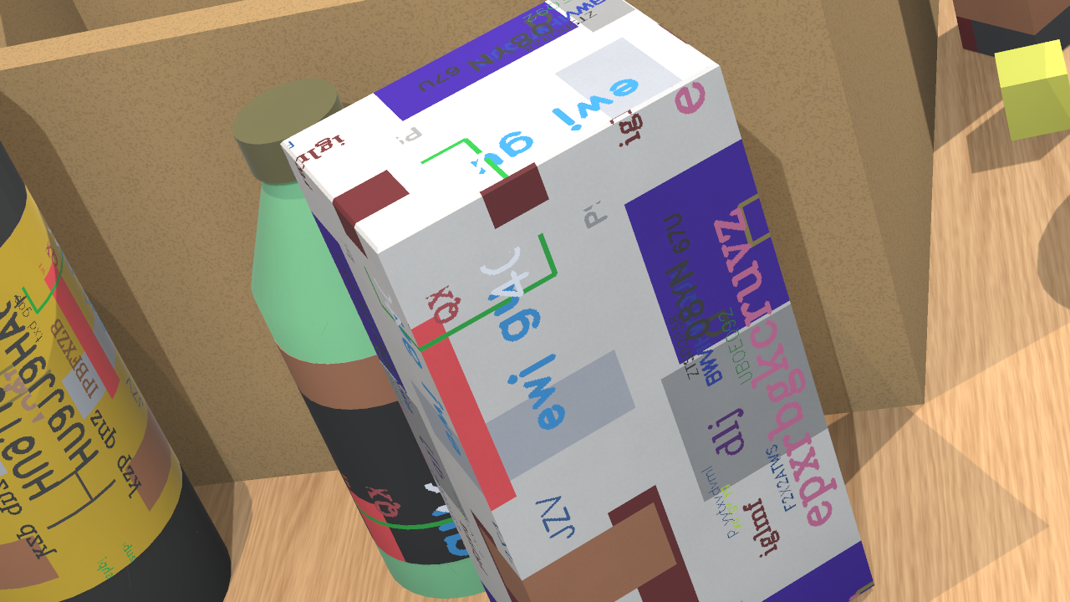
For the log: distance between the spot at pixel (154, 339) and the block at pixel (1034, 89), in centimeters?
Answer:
30.8
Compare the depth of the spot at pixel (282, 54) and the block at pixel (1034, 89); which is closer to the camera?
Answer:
spot at pixel (282, 54)
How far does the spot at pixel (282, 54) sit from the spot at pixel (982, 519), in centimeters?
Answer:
23.7
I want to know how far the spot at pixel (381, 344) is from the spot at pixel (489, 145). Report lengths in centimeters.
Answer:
7.6
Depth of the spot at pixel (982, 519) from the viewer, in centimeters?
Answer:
57.7
